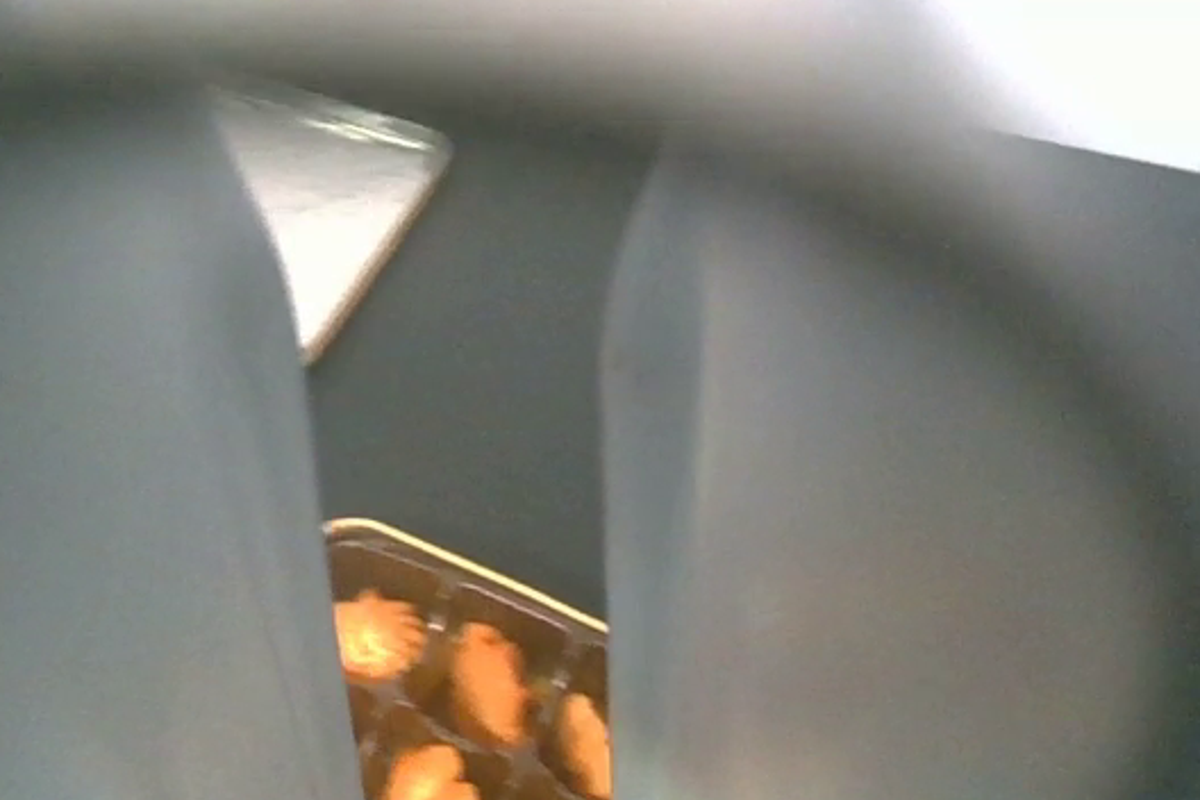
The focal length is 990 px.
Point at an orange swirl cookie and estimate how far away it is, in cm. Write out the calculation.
Position in the image: (378, 623)
Edge pixels: (371, 588), (389, 677)
Size in pixels = sqrt((389 - 371)**2 + (677 - 588)**2) = 91 px
Real size ~ 2.8 cm
Distance from the camera = focal length * real size / size in pixels = 990 * 2.8 / 91 = 30.5 cm
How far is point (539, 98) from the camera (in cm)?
58.2
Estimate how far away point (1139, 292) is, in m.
0.50
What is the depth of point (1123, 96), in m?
0.56
